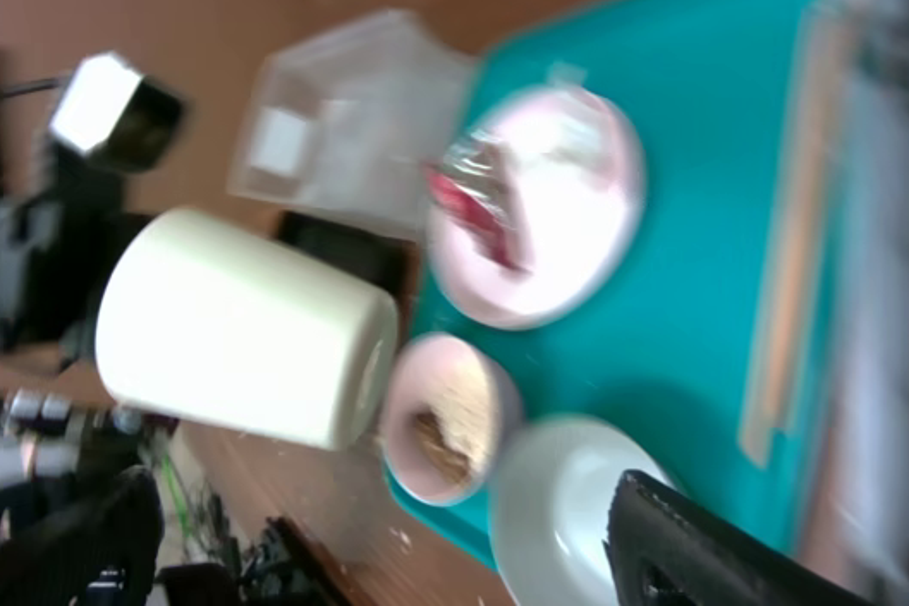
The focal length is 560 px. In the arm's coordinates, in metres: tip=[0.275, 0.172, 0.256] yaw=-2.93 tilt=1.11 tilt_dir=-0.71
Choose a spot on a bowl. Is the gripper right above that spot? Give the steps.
Bowl: at (435, 354)
Going straight down, the gripper lands at: (832, 506)
Error right in the picture ≈ -0.220 m
Error up in the picture ≈ 0.111 m
Picture right, in the arm's axes = (cos(yaw), sin(yaw)) = (cos(-2.93), sin(-2.93)) = (-0.978, -0.210)
Picture up, in the arm's axes = (-sin(yaw), cos(yaw)) = (0.210, -0.978)
Move = error right · picture right + error up · picture up = -0.220 · (-0.978, -0.210) + 0.111 · (0.210, -0.978) = (0.238, -0.062) m
New position = tip + move = (0.275, 0.172) + (0.238, -0.062) = (0.513, 0.110) m
Distance to move = √(0.238² + (-0.062)²) = 0.246 m
Lined up (within 0.02 m)? 0.246 ≥ 0.02, so no
